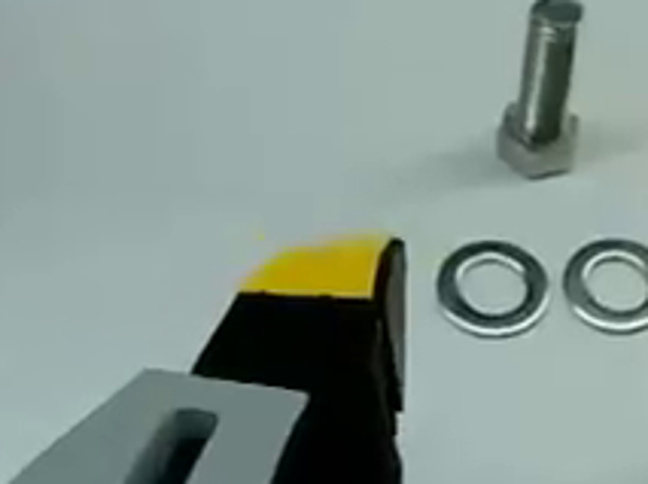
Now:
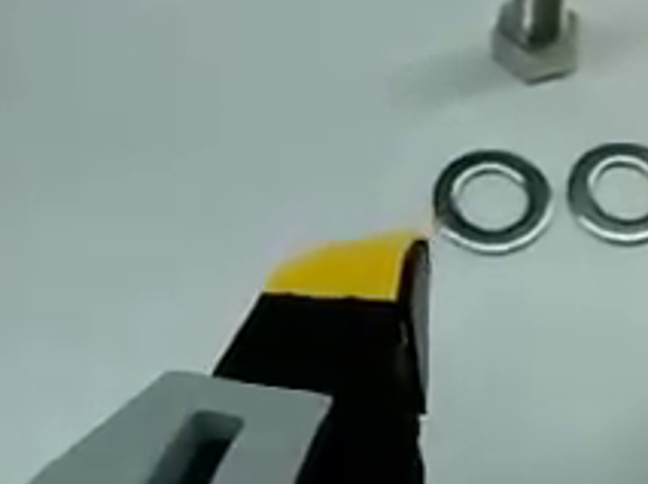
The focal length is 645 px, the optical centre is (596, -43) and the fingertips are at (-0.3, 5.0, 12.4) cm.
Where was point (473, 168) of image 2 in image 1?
[475, 257]
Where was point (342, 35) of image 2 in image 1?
[351, 121]
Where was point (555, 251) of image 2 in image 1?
[550, 337]
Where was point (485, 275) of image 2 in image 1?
[484, 356]
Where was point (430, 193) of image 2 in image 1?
[434, 278]
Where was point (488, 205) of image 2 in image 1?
[488, 292]
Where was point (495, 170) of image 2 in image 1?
[496, 260]
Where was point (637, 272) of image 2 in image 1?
[626, 359]
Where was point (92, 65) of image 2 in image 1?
[102, 123]
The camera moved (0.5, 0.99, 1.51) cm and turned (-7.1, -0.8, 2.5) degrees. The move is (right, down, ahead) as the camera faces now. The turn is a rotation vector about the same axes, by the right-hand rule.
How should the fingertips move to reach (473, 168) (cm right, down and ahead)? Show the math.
In image 1: (475, 257)
Lens distortion: too large to triangulate
Estimated depth ≈ 19.4 cm
Right of the camera ≈ -3.9 cm
Down from the camera ≈ 6.7 cm
Offset = (right, down, depth) − fingertips = (-3.9, 6.7, 19.4) − (-0.3, 5.0, 12.4) = (-3.6, 1.7, 7.0) cm
Between the fingers? no
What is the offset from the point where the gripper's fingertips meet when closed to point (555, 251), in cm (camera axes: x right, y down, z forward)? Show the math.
In image 1: (550, 337)
Lens distortion: noticeable, but triangulation still works here
With the camera's turn undone = (550, 337) rotated by (7.1, 0.8, -2.5) degrees = (576, 237)
Shift in x = 576 − 555 = 21 px
Pixels from centre = 576 − 596 = -20 px
Depth = (focal length × move right − pixels from centre × move ahead) ÷ shift = (645 × 0.5 − (-20) × 1.51) ÷ 21 = (322.5 − (-30.2)) ÷ 21 = 352.7 ÷ 21 = 16.8 cm
Right of the camera ≈ -1.2 cm
Down from the camera ≈ 8.3 cm
Offset = (right, down, depth) − fingertips = (-1.2, 8.3, 16.8) − (-0.3, 5.0, 12.4) = (-0.9, 3.3, 4.4) cm
Between the fingers? no
